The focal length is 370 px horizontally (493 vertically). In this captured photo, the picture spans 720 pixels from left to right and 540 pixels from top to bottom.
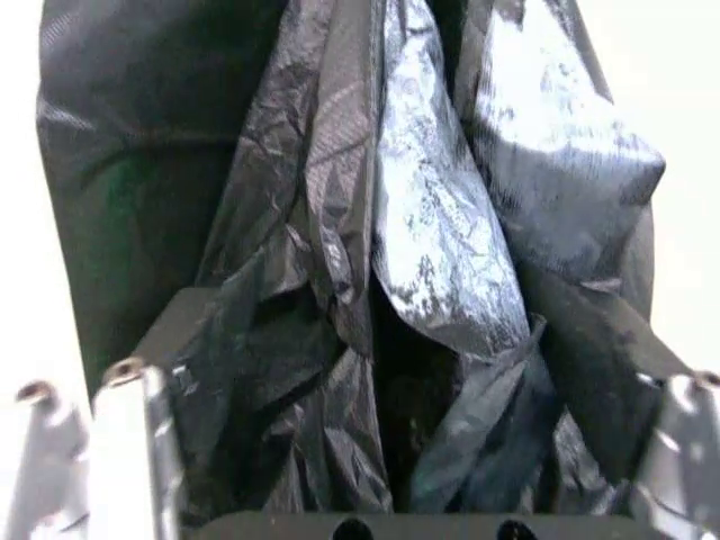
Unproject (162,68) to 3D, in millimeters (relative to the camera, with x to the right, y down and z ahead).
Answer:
(-74, -58, 137)

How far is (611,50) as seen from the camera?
27.5cm

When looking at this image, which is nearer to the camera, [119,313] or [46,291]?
[119,313]

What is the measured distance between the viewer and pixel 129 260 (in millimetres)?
152

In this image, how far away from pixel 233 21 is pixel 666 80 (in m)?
0.358

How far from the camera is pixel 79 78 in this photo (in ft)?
0.417

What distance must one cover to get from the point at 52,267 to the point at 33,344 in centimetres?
4.3

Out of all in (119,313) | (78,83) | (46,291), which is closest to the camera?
(78,83)

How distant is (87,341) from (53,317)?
81mm

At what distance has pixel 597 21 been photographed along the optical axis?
0.261 meters

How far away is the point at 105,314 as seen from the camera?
0.156m

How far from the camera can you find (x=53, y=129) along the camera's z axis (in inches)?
5.07

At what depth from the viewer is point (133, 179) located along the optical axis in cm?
14.3

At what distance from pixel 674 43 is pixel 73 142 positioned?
409 millimetres

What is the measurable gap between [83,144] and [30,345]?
14.2cm

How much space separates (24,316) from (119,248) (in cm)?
11.3

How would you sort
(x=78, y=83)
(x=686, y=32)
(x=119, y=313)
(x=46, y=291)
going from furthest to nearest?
(x=686, y=32)
(x=46, y=291)
(x=119, y=313)
(x=78, y=83)

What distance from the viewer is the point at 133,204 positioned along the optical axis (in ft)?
0.479

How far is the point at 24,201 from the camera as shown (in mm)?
184

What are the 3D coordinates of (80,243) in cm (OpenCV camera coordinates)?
(-10.9, -0.8, 14.1)

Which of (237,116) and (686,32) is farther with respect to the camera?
(686,32)

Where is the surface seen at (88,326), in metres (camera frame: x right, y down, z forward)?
(-0.117, 0.018, 0.156)

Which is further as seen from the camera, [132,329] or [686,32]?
[686,32]
